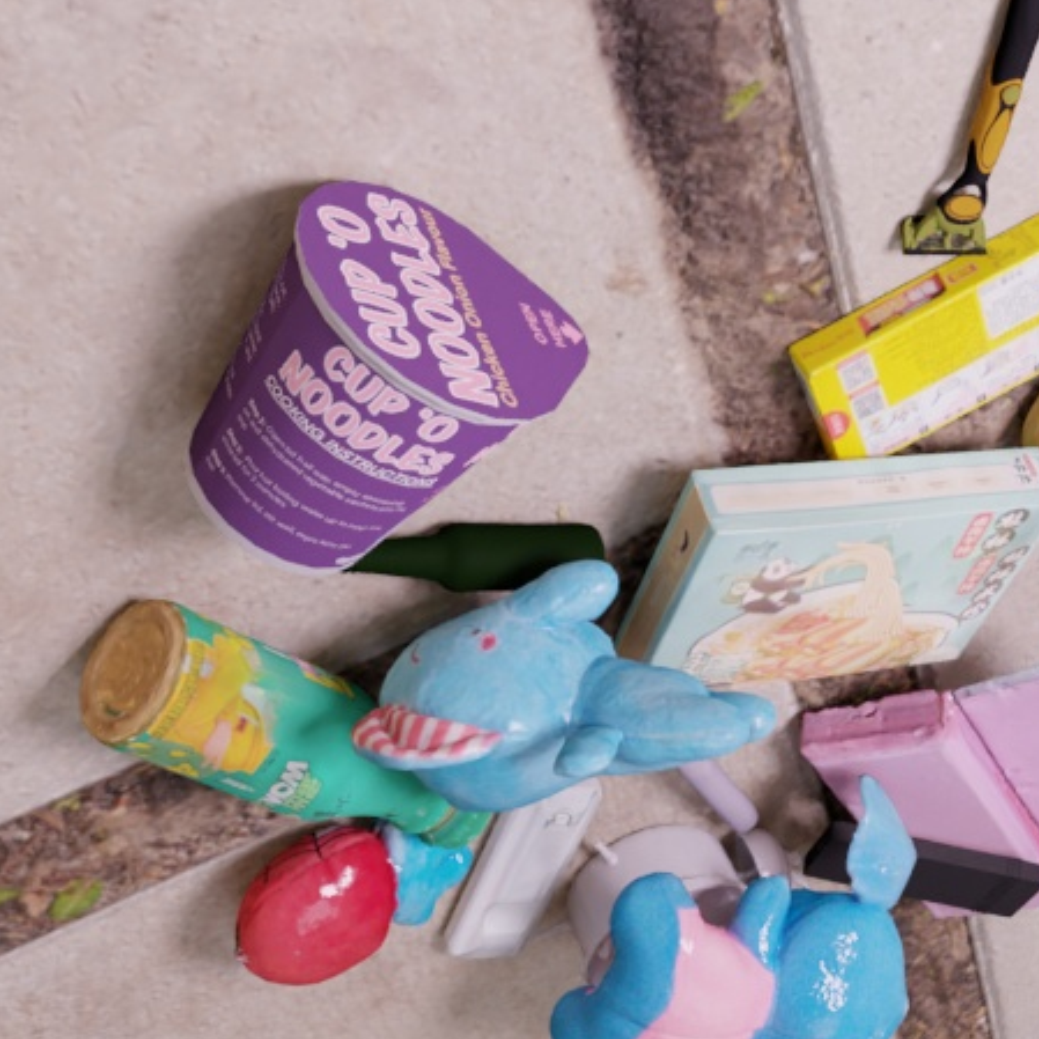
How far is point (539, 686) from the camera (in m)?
0.899
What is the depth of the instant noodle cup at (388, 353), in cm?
84.4
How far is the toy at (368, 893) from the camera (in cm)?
107.1
